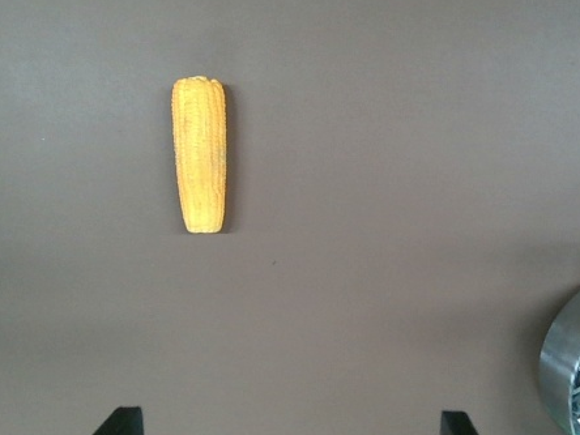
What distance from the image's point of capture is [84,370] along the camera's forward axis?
1.962ft

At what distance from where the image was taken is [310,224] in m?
0.554

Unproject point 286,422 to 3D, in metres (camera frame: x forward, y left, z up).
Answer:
(0.593, 0.004, -0.244)

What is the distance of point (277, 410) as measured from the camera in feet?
1.940

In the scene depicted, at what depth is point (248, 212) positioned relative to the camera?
556 mm

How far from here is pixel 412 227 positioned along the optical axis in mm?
547

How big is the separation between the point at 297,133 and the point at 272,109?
36 millimetres

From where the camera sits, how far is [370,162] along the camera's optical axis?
1.770 ft

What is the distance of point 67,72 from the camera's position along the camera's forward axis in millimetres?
546

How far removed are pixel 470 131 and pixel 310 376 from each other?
0.329m

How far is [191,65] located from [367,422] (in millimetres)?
448

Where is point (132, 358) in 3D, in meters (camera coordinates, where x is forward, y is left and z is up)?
(0.592, 0.181, -0.164)

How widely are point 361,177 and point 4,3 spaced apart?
1.321 ft

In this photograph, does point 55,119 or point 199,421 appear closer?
point 55,119

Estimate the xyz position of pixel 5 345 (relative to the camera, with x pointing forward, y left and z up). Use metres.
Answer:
(0.599, 0.326, -0.148)

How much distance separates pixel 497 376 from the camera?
568 millimetres

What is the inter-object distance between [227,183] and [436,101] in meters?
0.238

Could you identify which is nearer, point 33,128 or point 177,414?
point 33,128

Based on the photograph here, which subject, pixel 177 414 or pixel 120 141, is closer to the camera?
pixel 120 141

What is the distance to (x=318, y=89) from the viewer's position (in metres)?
0.531

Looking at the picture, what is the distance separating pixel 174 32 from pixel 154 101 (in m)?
0.073
